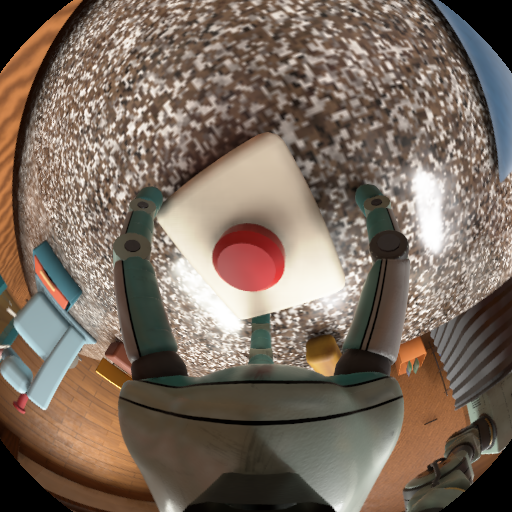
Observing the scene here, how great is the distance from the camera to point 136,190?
137mm

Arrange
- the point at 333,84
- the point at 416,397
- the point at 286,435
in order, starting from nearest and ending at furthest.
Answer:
the point at 286,435, the point at 333,84, the point at 416,397

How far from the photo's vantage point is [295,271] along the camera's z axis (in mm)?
121

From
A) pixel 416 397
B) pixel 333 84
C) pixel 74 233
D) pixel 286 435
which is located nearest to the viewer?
pixel 286 435

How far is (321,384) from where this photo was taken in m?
0.026

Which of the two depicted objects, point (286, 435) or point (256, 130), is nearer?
point (286, 435)

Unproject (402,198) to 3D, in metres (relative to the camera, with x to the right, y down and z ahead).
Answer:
(0.110, -0.043, 0.108)

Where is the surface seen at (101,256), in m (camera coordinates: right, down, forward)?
(-0.204, 0.001, 0.193)

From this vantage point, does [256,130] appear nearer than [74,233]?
Yes

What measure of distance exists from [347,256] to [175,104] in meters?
0.177

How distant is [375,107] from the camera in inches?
3.10

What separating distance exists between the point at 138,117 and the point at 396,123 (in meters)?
0.190

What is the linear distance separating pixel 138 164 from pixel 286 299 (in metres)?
0.162

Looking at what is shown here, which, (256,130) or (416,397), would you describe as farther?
(416,397)

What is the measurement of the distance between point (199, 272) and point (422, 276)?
0.210m

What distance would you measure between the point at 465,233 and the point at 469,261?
0.047 metres

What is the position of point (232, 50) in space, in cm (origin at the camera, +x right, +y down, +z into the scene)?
(-1.5, -13.4, 7.1)

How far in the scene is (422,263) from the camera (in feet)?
0.432

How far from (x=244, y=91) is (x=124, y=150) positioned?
0.110 metres

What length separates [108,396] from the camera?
4.694 ft

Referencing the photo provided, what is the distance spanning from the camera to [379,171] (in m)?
0.102

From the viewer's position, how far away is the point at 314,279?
0.402 feet

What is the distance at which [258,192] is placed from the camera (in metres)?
0.097
